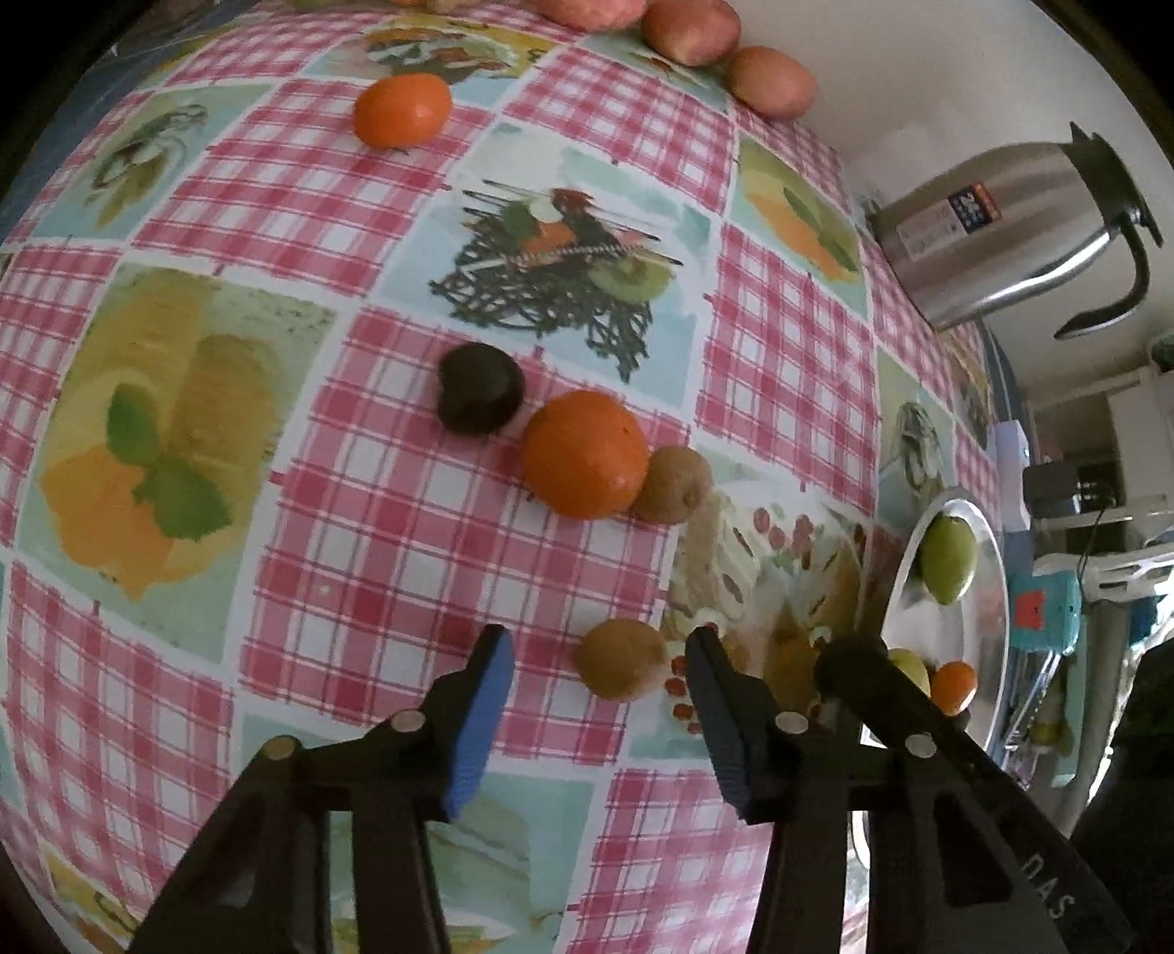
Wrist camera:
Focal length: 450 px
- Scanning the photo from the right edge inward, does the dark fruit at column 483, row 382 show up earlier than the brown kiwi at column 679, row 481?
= no
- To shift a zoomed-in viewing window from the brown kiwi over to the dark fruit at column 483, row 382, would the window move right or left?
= left
